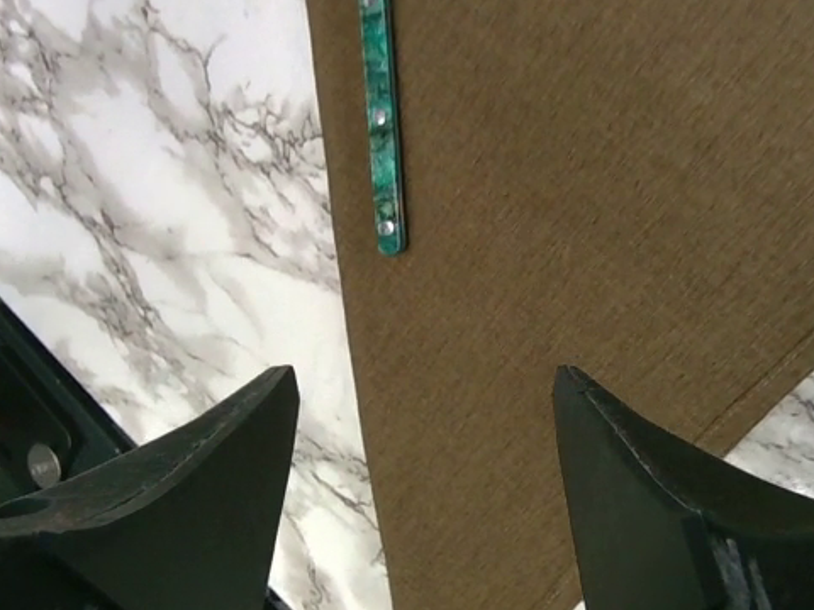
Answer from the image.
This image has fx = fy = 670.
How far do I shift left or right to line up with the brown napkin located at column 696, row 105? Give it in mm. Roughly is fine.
93 to the right
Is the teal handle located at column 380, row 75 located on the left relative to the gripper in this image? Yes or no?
Yes.
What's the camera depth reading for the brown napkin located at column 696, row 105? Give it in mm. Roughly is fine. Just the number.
232
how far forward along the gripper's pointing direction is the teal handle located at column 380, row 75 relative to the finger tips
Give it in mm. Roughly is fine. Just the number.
163
